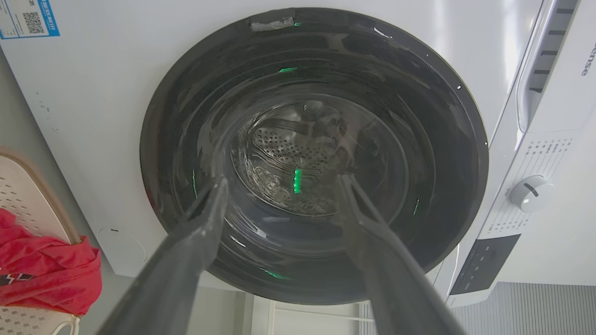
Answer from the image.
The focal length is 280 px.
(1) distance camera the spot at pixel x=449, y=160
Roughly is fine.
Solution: Approx. 38 centimetres.
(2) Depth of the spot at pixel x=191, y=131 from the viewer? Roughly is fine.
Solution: Approx. 40 centimetres.
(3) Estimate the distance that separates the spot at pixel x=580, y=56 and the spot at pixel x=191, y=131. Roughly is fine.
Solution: Approx. 51 centimetres.
